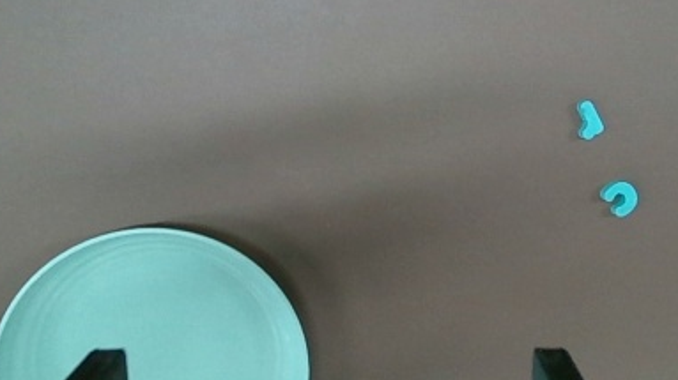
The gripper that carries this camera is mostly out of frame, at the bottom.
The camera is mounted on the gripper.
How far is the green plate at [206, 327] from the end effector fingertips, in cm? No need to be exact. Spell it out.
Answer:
Thirty-two centimetres.
